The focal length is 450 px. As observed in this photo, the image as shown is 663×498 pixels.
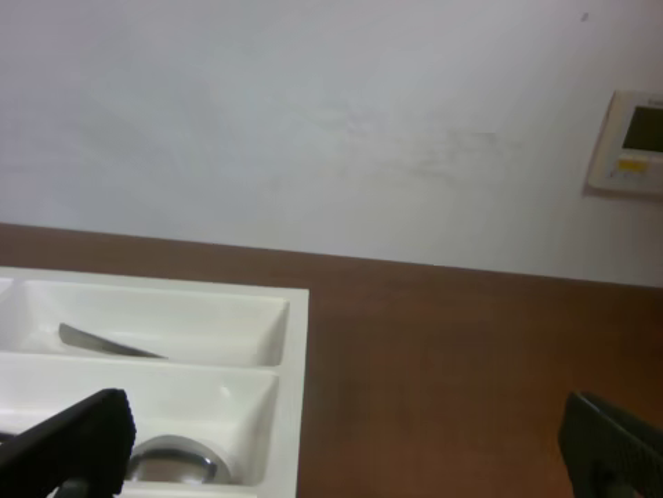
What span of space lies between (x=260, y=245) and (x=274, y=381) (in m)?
0.337

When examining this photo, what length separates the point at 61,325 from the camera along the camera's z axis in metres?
0.416

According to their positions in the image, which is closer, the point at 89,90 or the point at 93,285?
the point at 93,285

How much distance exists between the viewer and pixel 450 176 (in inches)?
23.40

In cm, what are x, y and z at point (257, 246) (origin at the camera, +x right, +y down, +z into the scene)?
(-10.5, -0.3, 64.2)

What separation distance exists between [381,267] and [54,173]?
0.462 meters

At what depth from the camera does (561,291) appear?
610 millimetres

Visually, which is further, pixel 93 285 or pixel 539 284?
pixel 539 284

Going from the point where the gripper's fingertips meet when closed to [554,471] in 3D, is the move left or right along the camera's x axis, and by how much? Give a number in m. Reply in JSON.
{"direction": "right", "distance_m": 0.165}

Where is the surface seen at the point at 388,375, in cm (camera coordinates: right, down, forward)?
(5.3, 11.7, 41.3)

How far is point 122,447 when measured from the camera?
3.64 inches

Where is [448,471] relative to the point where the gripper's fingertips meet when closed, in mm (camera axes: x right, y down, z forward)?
(82, 125, 225)

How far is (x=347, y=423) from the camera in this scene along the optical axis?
35.3 centimetres

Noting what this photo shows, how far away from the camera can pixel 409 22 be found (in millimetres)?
524

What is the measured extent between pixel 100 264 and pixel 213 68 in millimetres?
277

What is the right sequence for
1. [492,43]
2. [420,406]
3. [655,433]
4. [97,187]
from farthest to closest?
1. [97,187]
2. [492,43]
3. [420,406]
4. [655,433]

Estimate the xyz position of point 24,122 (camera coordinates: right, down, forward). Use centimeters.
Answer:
(-39.7, -16.3, 58.2)

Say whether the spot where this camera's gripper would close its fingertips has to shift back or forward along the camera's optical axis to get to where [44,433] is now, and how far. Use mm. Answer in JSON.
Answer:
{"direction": "back", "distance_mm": 23}

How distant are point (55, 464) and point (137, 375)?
0.275 m

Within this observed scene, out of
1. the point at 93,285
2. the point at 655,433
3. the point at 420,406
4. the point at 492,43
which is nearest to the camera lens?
the point at 655,433

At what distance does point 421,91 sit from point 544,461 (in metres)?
0.421

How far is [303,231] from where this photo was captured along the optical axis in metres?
0.631

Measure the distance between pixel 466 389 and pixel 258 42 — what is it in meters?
0.450

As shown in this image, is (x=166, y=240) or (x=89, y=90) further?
(x=166, y=240)

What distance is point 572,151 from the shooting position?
57.6cm

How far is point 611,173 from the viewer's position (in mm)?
580

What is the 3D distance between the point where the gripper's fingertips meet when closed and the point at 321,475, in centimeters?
24.5
